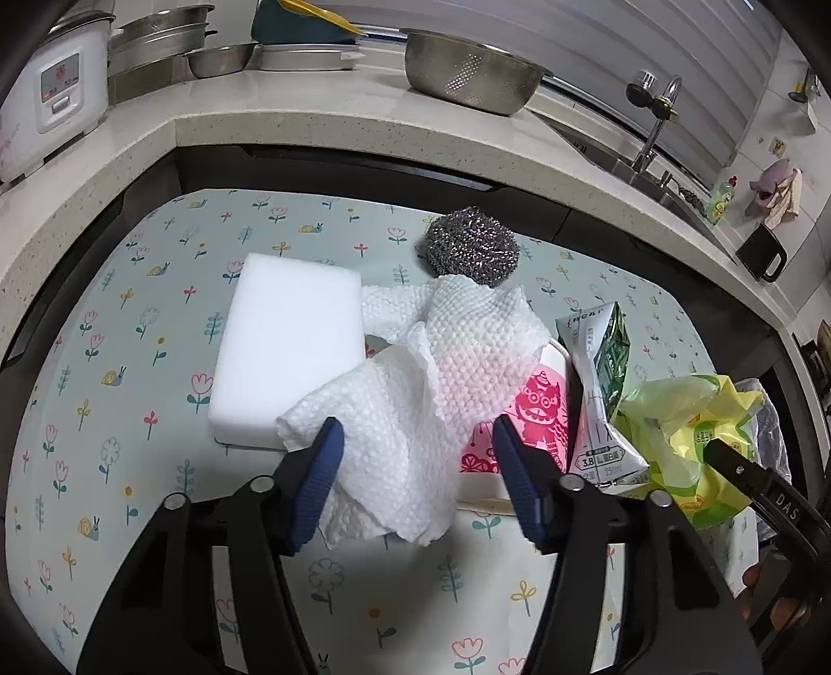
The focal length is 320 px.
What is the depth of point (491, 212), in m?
0.348
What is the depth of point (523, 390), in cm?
13.3
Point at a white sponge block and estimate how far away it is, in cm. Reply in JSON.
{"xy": [285, 353], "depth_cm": 13.7}
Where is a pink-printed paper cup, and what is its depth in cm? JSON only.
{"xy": [525, 415], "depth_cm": 12.8}
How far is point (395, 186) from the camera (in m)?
0.318
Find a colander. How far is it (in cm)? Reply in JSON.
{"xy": [467, 68], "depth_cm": 34.1}
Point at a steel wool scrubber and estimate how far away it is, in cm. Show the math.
Position in the image: (472, 246)
Edge pixels: (429, 225), (513, 273)
Size in the image = √((513 − 429)² + (273 − 225)²) = 97 px
True size ≈ 7.2 cm
Distance from the camera = focal length × true size ÷ size in the image = 320 × 7.2 ÷ 97 = 23.8 cm
